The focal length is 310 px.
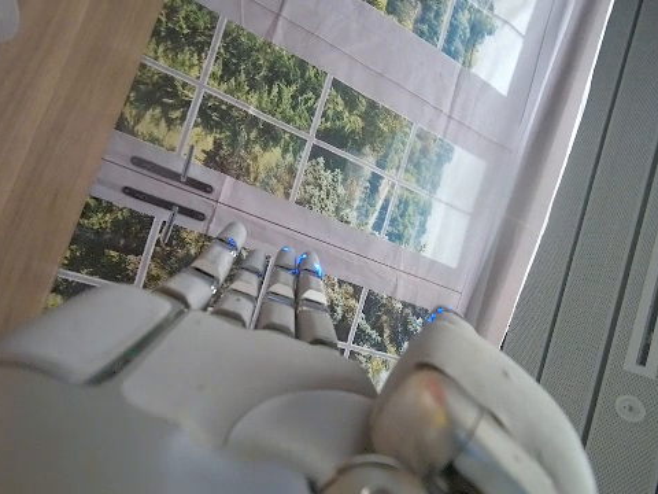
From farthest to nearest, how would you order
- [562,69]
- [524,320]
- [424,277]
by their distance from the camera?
1. [524,320]
2. [562,69]
3. [424,277]

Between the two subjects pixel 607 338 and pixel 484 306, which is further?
pixel 607 338

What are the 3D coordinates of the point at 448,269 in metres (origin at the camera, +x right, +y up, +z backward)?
(0.267, -0.047, -0.682)

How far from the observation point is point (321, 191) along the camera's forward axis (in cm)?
58.4

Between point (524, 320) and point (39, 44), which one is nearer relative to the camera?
point (39, 44)

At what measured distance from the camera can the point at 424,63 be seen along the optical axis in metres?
0.64

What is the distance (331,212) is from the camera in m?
0.59

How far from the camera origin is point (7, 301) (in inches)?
13.83

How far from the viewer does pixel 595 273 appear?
1200 millimetres

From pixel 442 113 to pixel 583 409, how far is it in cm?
111.9

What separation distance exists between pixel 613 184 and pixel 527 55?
0.90 metres

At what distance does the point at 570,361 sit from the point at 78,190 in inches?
61.10

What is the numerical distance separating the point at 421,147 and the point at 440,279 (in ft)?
0.87

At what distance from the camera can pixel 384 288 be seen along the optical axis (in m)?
0.64

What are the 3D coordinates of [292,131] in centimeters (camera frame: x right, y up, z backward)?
(-6.6, 19.4, -56.3)

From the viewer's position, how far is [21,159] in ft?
0.98

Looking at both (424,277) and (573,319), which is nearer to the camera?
(424,277)

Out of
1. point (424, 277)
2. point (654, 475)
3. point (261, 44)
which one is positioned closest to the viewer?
point (261, 44)

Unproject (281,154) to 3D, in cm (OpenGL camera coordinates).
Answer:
(-8.5, 15.3, -55.7)

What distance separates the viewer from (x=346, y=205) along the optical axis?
1.970ft

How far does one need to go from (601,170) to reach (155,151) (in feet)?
5.43

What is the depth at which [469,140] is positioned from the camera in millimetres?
679

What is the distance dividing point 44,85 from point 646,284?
1.57 metres
